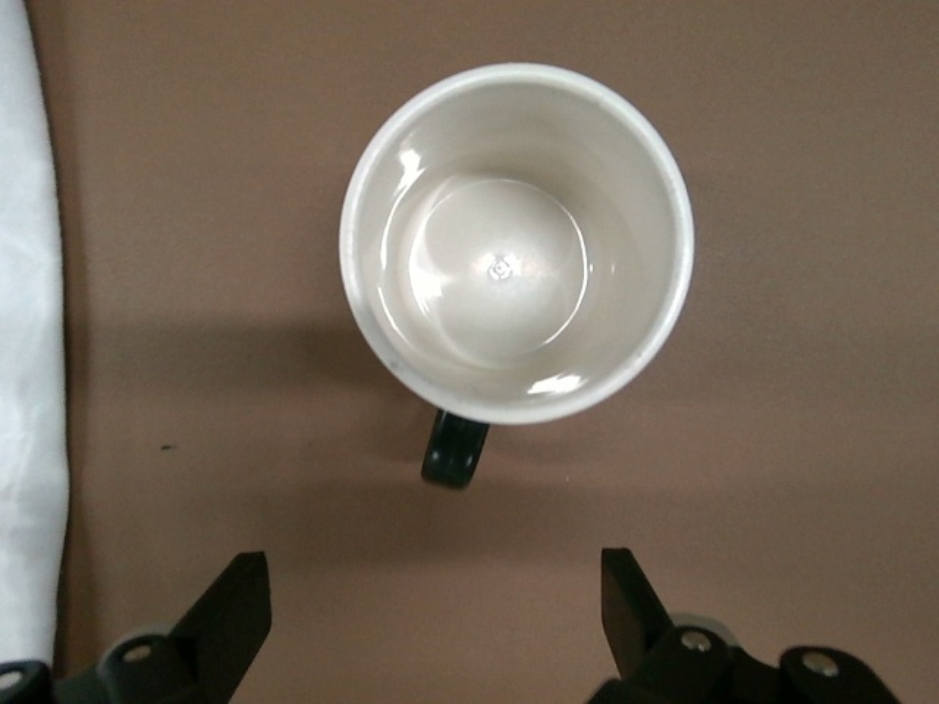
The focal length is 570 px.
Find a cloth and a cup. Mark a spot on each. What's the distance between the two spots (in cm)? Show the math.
Cloth: pixel (34, 470), depth ≈ 23.2 cm
Cup: pixel (517, 231), depth ≈ 23.1 cm
Gap in the image plane ≈ 22.2 cm
Depth gap = 23.2 − 23.1 = 0.1 cm
Total distance = √(gap in the image plane² + depth gap²) = √(22.2² + 0.1²) = 22.2 cm
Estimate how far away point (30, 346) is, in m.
0.230
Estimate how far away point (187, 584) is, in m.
0.244
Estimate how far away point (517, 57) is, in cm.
22.9
